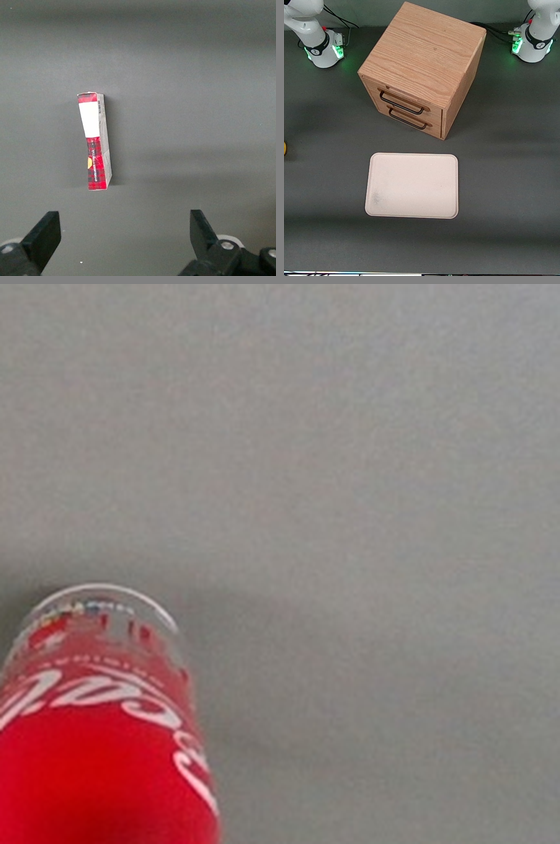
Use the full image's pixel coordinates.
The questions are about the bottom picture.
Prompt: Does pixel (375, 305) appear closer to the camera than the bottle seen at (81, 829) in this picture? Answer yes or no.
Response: No.

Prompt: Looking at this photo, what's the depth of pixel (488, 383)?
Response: 32.0 centimetres.

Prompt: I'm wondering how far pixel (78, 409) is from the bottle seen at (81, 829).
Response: 18.4 centimetres.

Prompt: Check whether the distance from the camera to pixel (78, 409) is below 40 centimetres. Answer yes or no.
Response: Yes.

